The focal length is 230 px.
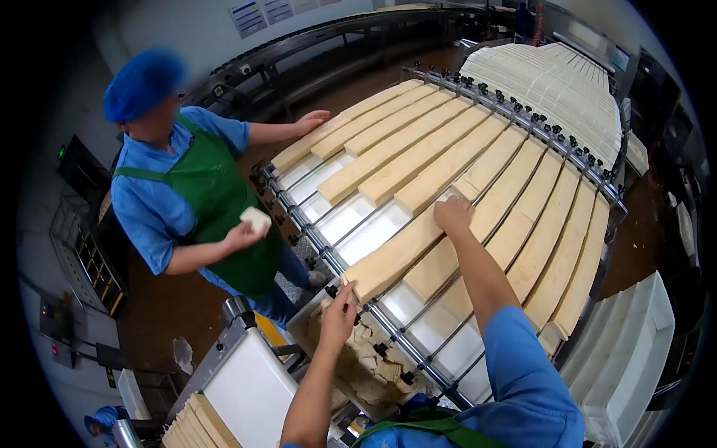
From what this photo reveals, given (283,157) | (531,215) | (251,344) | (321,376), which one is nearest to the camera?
(321,376)

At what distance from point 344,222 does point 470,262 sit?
38.2cm

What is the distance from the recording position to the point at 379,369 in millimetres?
843

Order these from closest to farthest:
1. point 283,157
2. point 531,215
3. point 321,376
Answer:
point 321,376 → point 531,215 → point 283,157

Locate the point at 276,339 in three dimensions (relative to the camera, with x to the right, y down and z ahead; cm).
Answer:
(-61.5, 72.2, 136.2)

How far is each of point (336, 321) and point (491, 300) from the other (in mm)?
285

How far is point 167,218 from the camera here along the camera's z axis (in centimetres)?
44.7

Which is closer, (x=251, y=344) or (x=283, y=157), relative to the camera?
(x=251, y=344)

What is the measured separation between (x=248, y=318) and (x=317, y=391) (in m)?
0.436

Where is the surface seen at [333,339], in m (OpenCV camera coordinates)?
(-0.060, 0.195, 0.389)

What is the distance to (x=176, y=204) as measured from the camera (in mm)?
461

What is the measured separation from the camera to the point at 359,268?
50.2 cm

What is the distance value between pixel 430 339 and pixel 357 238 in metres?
0.329

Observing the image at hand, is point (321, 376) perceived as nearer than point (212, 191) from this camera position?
Yes

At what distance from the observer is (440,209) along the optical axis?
53.3 centimetres

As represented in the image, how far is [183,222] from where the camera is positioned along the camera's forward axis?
48.4cm

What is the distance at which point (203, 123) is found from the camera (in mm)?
553

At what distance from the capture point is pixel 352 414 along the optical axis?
85.5cm

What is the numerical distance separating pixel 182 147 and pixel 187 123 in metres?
0.095

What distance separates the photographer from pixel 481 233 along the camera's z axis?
1.725ft

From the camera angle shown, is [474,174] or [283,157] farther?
[283,157]

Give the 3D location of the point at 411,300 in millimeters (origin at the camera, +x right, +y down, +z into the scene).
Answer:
(113, 165, 546)

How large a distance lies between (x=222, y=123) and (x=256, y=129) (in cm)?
14.3
